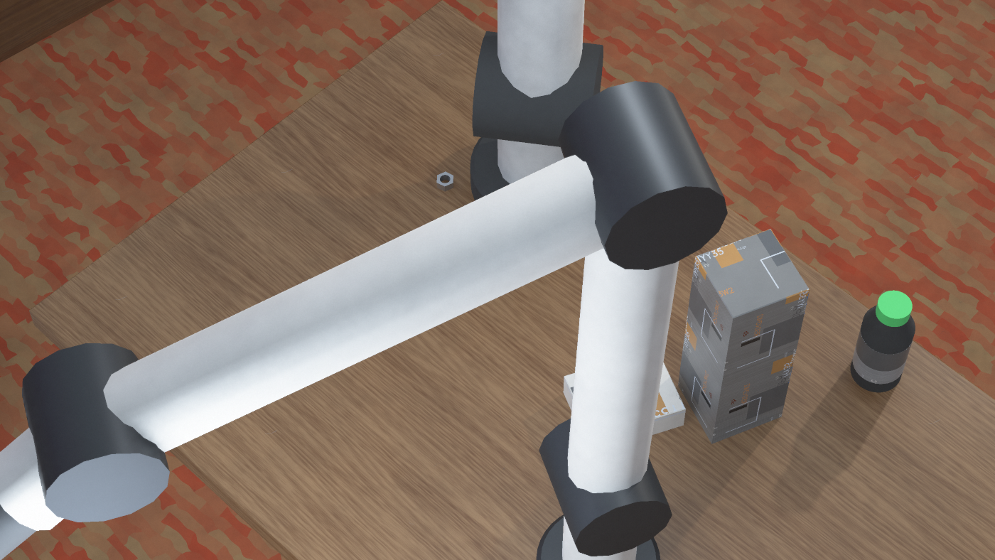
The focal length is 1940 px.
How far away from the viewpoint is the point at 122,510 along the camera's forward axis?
1272 millimetres

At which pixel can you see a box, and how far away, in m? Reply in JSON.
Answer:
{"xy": [741, 335], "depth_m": 1.604}

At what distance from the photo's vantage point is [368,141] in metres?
1.945

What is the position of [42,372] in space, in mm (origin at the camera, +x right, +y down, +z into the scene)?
(-295, 60, 1256)

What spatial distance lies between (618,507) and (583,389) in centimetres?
13.2

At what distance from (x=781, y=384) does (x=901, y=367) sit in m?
0.124

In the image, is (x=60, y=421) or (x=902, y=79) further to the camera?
(x=902, y=79)

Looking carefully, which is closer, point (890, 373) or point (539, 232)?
point (539, 232)

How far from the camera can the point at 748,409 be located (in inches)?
67.65

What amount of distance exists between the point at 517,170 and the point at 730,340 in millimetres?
333

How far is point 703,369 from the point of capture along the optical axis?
5.548 ft

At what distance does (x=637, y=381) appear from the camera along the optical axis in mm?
1356

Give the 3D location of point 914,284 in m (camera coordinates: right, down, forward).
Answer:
(0.587, 0.007, 2.730)

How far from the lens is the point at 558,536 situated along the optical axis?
1652 mm

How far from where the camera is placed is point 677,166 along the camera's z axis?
1.168 m

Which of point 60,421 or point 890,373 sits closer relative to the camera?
point 60,421

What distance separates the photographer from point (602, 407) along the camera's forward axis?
1384mm

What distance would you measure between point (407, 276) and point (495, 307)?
0.627 meters
